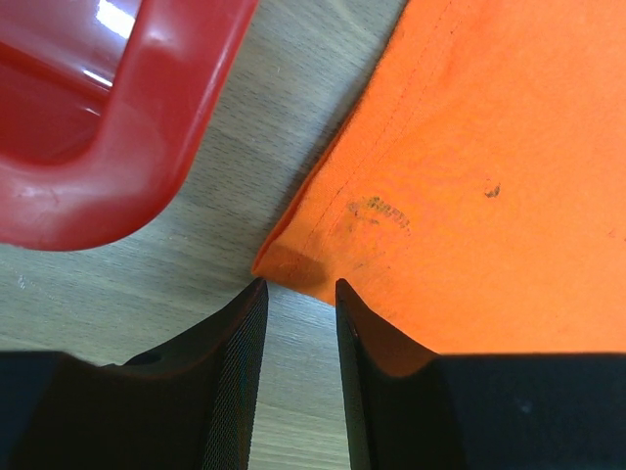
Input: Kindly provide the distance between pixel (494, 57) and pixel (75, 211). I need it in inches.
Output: 5.9 in
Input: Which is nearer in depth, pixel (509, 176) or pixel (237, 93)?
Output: pixel (237, 93)
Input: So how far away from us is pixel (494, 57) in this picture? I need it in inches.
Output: 5.7 in
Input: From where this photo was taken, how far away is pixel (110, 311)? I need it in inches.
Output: 5.7 in
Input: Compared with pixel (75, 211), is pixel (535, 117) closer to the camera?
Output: no
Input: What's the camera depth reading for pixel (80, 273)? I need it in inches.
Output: 5.4 in
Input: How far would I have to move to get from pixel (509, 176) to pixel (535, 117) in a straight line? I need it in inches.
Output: 1.0 in
